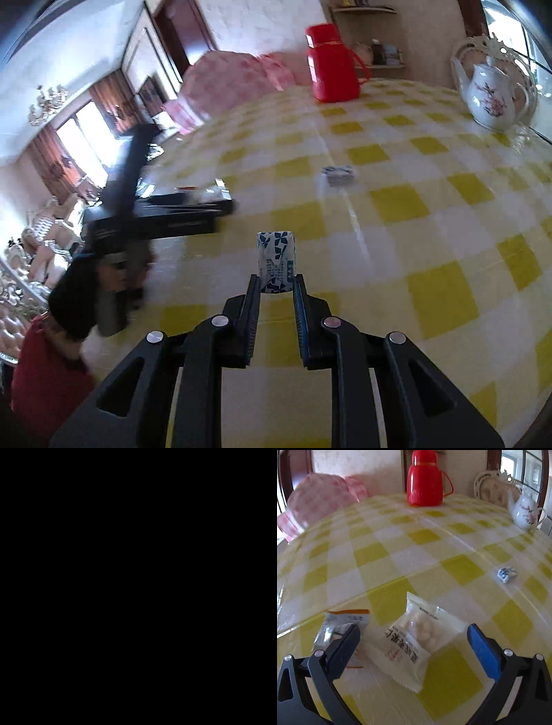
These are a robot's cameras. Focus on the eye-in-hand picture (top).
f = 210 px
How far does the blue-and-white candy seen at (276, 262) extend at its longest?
Approx. 37 mm
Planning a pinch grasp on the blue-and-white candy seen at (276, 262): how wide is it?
Approx. 23 mm
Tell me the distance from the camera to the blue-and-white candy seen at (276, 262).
Approx. 127 mm
